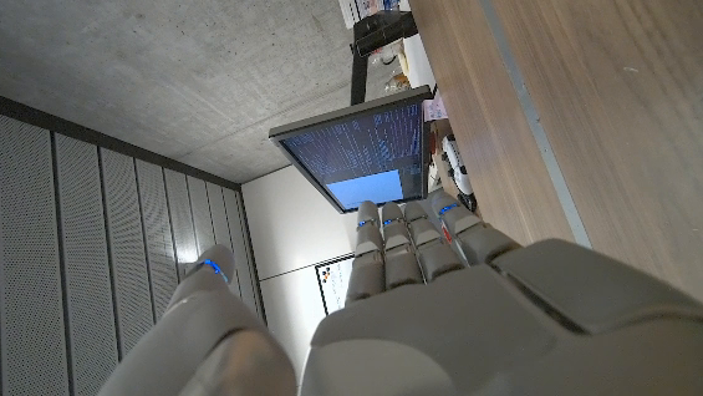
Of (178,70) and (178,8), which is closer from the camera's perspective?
(178,8)

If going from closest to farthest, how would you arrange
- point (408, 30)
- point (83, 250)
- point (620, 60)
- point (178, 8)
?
point (620, 60)
point (408, 30)
point (178, 8)
point (83, 250)

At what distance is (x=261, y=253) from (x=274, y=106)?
1.223m

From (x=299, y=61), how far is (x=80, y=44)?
2.776ft

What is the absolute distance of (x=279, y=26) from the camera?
1.192 meters

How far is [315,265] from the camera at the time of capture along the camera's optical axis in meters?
2.235

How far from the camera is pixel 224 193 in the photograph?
7.386 ft

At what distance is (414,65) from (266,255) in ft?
5.993

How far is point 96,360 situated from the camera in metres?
1.068

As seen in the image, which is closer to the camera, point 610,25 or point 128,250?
point 610,25

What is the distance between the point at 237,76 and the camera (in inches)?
53.57

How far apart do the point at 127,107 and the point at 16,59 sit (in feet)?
1.236

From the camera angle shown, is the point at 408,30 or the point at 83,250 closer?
the point at 408,30

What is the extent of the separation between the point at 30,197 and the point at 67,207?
0.126 meters

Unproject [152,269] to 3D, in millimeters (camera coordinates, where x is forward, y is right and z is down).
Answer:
(1444, -1104, 365)

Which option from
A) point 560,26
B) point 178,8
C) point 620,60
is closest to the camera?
point 620,60

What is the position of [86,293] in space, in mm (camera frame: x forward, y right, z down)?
(1119, -1161, 383)

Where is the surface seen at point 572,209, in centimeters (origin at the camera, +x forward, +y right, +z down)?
(24.3, 18.5, 1.0)

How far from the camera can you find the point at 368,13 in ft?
3.168

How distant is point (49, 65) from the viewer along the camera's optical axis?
102.3 cm

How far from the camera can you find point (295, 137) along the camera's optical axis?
651 mm

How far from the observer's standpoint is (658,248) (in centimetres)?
17.1

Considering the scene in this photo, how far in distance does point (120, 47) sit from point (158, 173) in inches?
31.98
